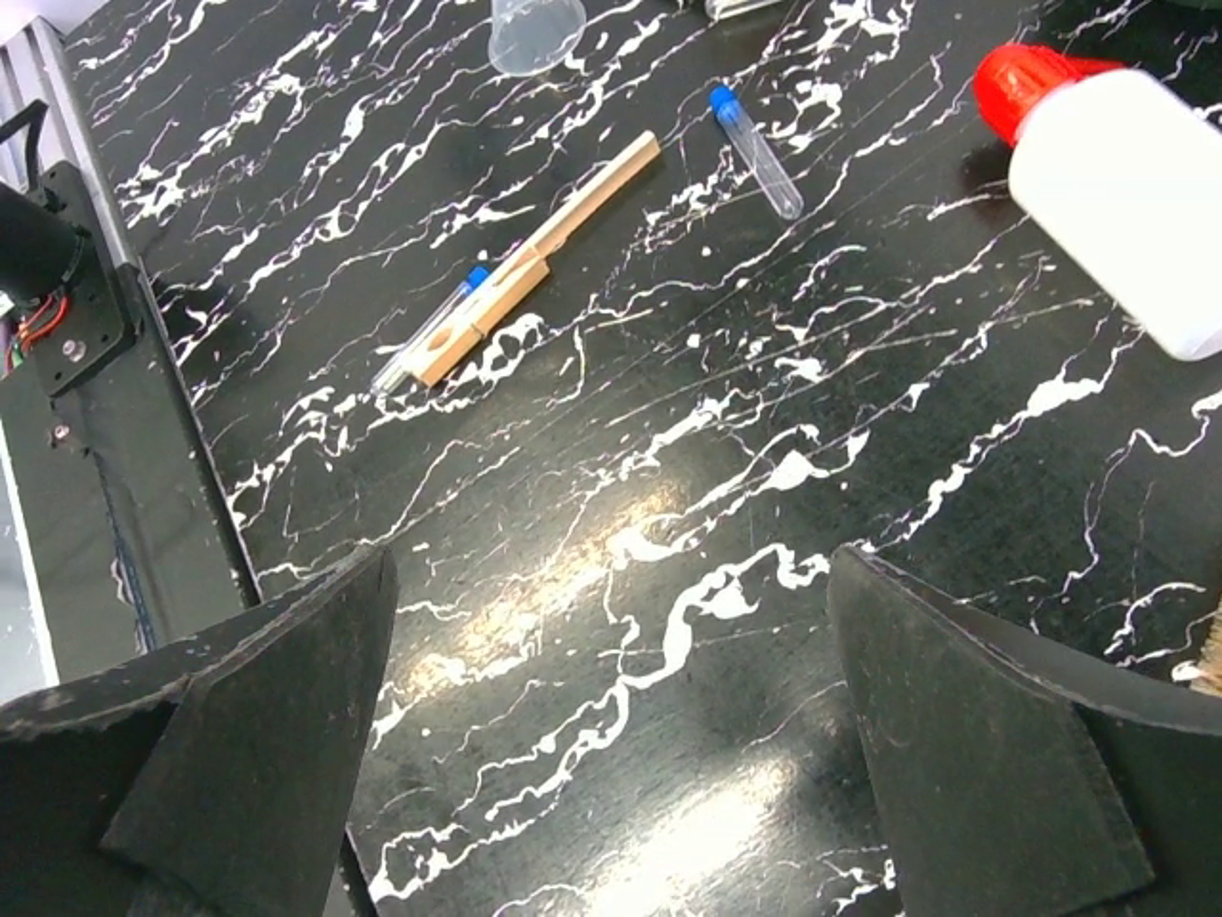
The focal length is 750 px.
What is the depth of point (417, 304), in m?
0.415
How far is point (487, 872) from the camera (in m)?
0.309
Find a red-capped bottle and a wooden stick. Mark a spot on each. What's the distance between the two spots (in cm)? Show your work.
Red-capped bottle: pixel (1117, 163), depth ≈ 26.9 cm
Wooden stick: pixel (478, 316), depth ≈ 38.2 cm
Difference across the image ≈ 25.6 cm
Depth difference = 38.2 − 26.9 = 11.3 cm
Straight-line distance = √(difference across the image² + depth difference²) = √(25.6² + 11.3²) = 28.0 cm
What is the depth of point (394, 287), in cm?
42.4
